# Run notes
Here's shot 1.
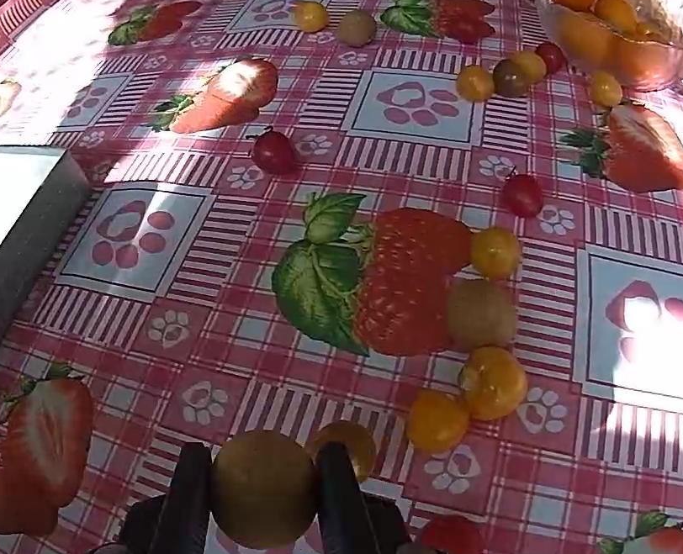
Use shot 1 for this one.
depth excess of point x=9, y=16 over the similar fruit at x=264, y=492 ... 0.300 meters.
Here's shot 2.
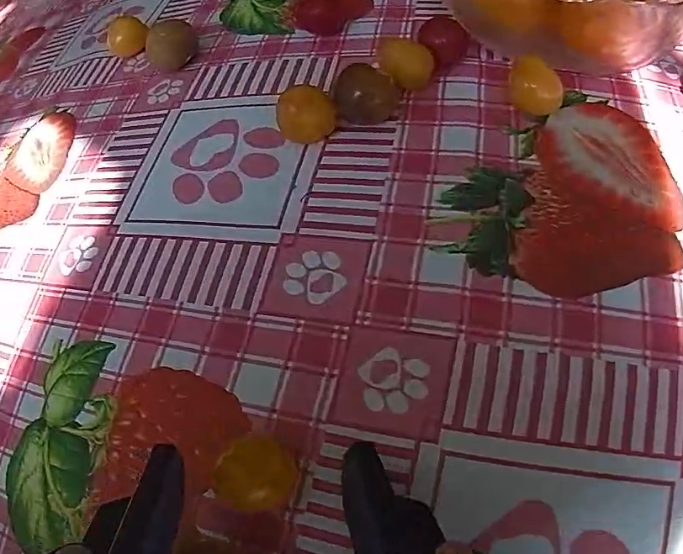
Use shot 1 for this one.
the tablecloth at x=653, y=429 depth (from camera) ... 0.165 meters.
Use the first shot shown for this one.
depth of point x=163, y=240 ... 0.244 meters.
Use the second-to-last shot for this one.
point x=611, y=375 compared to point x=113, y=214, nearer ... Point x=611, y=375.
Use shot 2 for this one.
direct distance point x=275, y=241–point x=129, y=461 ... 0.082 meters.
